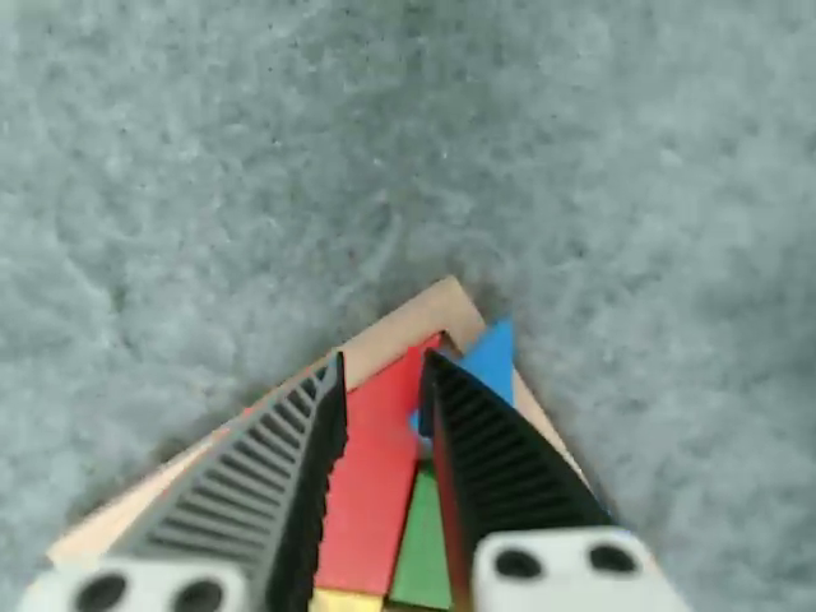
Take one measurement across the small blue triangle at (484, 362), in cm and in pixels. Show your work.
True size ≈ 1.2 cm
Opposite edges: (460, 362), (511, 362)
Size in pixels = 511 - 460 = 51 px
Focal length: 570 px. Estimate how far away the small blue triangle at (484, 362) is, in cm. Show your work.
Depth = focal length * true size / size in pixels = 570 * 1.2 / 51 = 13.4 cm
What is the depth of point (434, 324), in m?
0.142
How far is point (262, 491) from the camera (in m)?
0.088
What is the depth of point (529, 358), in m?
0.152
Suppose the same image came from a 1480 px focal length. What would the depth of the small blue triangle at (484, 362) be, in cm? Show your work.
Depth = focal length * true size / size in pixels = 1480 * 1.2 / 51 = 34.8 cm
